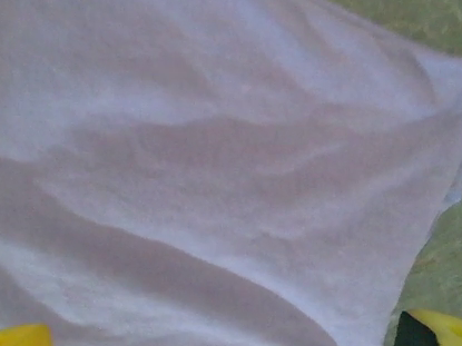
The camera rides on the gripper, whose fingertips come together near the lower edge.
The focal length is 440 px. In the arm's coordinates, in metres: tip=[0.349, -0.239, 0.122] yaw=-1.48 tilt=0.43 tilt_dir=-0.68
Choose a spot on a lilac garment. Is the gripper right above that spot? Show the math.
Lilac garment: at (192, 168)
Spot straight below the gripper: (154, 220)
Offset right in the picture: about 0.017 m
Offset up in the picture: about 0.022 m
Picture right, in the arm's axes = (cos(yaw), sin(yaw)) = (cos(-1.48), sin(-1.48)) = (0.091, -0.996)
Picture up, in the arm's axes = (-sin(yaw), cos(yaw)) = (0.996, 0.091)
Move = offset right * picture right + offset up * picture up = 0.017 * (0.091, -0.996) + 0.022 * (0.996, 0.091) = (0.023, -0.015) m
Goal = tip + move = (0.349, -0.239) + (0.023, -0.015) = (0.372, -0.254) m
Length of the move = sqrt(0.023^2 + (-0.015)^2) = 0.027 m
Lined up (within 0.02 m)? 0.027 >= 0.02, so no
